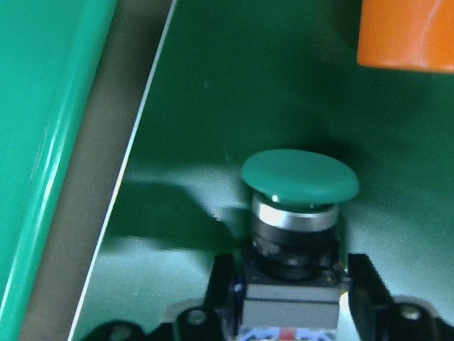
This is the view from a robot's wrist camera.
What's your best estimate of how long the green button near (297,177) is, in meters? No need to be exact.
I make the green button near (297,177) about 0.04 meters.

